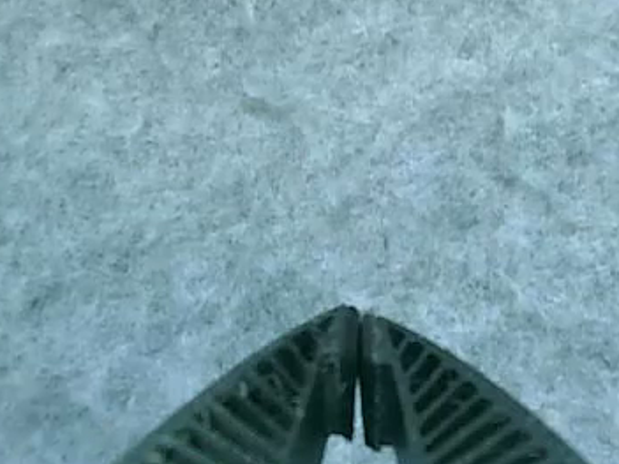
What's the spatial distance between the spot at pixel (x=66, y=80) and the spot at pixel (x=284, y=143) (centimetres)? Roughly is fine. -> 6 cm
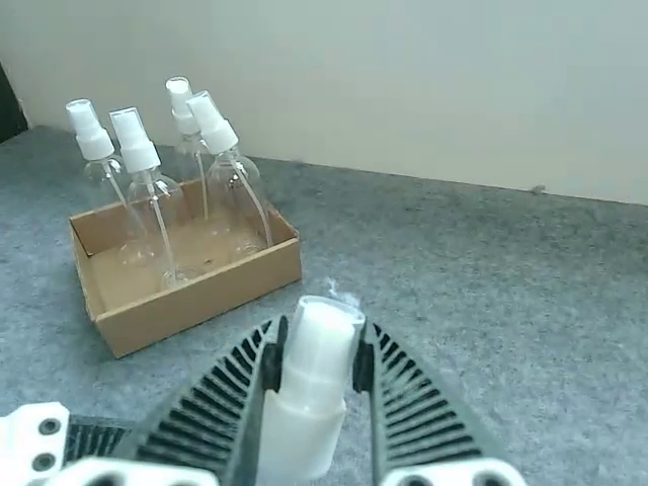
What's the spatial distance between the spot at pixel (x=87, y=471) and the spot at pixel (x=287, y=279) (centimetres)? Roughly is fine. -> 30 cm
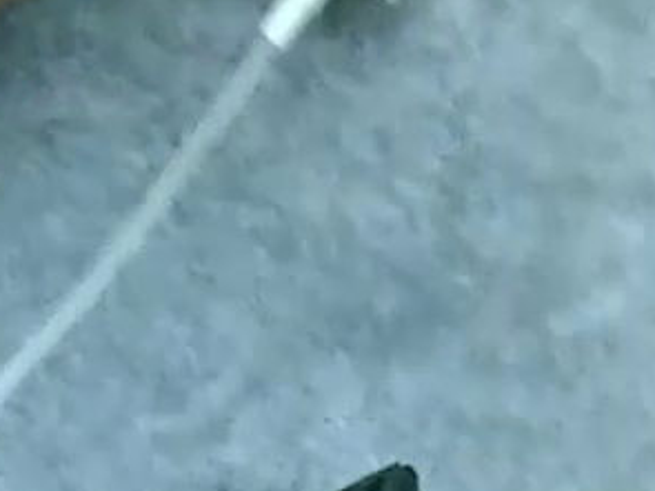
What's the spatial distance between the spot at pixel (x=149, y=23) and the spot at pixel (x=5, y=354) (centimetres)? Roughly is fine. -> 7 cm
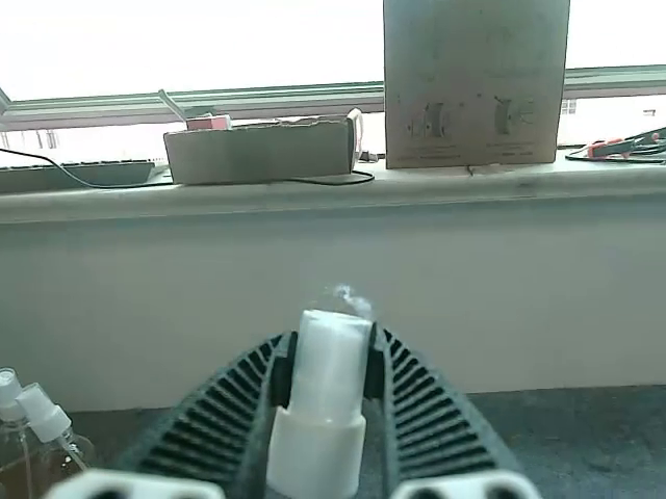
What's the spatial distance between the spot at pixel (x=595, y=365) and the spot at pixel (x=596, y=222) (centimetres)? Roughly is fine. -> 17 cm
